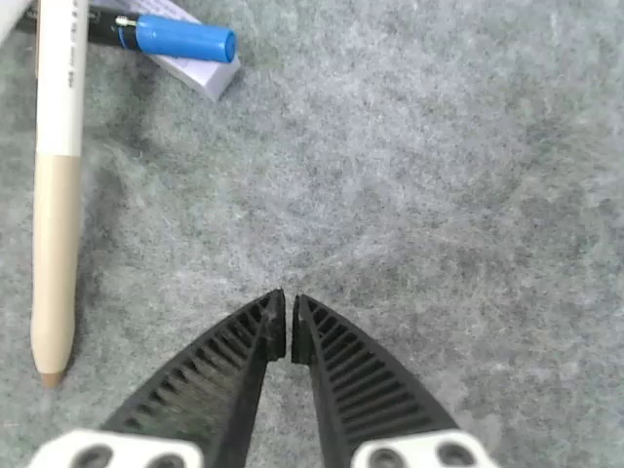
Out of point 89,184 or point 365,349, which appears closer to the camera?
point 365,349

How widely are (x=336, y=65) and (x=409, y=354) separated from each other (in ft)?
0.33

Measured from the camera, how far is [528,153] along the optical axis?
151 millimetres

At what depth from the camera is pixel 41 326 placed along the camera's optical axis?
0.423 feet

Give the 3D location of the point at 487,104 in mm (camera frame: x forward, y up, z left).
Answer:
(152, 45, -57)

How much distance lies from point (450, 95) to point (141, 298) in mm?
124

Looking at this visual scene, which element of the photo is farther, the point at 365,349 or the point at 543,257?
the point at 543,257

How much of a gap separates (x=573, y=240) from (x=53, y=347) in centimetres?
16.8

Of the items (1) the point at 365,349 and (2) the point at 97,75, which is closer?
(1) the point at 365,349

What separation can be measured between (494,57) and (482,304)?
0.09 m

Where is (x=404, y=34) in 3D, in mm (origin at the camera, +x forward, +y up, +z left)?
(154, 70, -29)

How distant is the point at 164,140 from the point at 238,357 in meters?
0.08

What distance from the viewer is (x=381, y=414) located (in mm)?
85

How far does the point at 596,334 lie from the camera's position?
14.4 centimetres

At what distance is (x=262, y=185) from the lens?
0.15 m

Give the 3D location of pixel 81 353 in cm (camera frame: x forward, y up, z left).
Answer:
(13.8, -3.7, 7.5)

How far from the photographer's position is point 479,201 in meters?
0.15

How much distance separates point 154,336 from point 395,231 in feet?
0.28

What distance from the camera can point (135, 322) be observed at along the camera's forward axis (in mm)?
140

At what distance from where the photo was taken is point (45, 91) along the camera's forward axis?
0.392 ft

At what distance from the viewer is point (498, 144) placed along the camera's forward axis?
0.15 m
